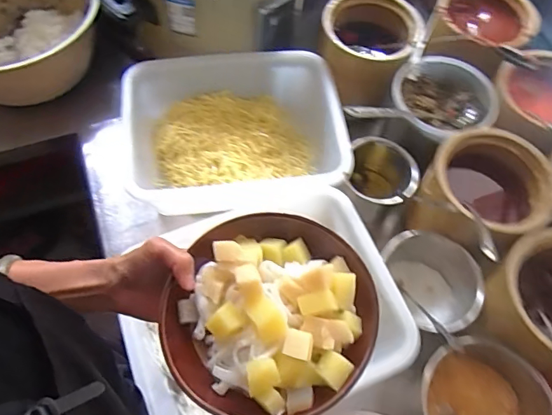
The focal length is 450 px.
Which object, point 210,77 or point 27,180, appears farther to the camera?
point 27,180

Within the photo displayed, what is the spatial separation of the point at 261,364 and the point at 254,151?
472 mm

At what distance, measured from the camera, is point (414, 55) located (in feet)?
2.364

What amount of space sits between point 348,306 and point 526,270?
1.156 ft

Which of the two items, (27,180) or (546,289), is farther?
(27,180)

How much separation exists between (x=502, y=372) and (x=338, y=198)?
320mm

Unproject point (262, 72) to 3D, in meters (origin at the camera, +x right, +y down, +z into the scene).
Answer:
(-0.024, -0.234, 0.776)

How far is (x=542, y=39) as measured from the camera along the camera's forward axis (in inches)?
32.65

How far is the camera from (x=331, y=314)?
390 mm

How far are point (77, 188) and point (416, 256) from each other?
83.6cm

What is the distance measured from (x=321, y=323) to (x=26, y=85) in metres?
0.780

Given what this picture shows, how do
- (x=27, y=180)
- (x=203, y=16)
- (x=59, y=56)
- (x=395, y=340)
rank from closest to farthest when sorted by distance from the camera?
(x=395, y=340)
(x=203, y=16)
(x=59, y=56)
(x=27, y=180)

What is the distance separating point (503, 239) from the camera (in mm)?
577

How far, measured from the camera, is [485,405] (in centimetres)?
59.6

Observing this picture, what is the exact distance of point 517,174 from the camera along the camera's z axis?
2.117 feet

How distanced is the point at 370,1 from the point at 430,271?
47.6cm

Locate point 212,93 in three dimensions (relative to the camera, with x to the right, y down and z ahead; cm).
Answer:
(-11.4, -20.4, 80.3)

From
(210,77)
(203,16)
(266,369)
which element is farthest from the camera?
(210,77)

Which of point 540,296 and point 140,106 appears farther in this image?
point 140,106

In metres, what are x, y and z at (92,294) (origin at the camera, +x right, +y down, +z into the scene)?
(-0.173, 0.082, 0.422)

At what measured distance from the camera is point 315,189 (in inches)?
25.33

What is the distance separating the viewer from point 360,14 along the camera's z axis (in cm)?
80.1

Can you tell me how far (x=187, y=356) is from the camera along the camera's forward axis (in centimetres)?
38.3
